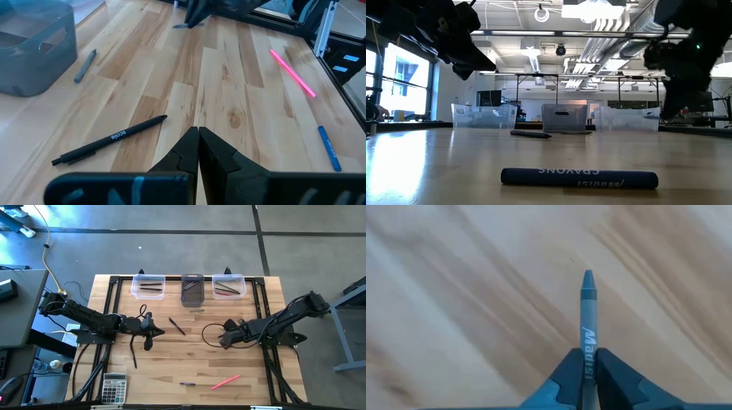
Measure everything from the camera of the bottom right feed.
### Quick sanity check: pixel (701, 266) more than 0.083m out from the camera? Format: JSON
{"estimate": true}

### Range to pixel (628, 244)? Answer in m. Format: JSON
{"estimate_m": 0.152}

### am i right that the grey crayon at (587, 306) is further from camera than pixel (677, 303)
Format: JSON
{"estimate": false}

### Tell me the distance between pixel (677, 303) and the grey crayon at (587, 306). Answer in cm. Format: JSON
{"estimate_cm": 7.2}

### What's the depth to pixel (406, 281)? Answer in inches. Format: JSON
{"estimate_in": 6.3}

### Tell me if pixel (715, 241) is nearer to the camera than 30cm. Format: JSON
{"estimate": true}

